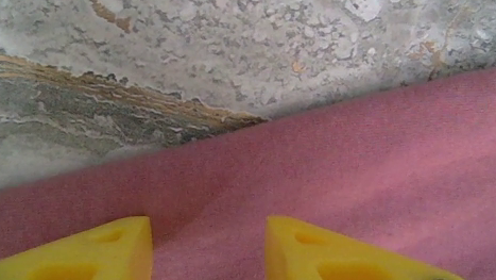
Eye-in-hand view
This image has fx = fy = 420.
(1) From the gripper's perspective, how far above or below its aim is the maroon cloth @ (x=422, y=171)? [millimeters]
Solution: Should be 4 mm up.
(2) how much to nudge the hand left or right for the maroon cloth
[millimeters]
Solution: About 56 mm right.
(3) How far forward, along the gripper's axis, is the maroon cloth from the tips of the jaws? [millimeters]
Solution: Close to 20 mm.
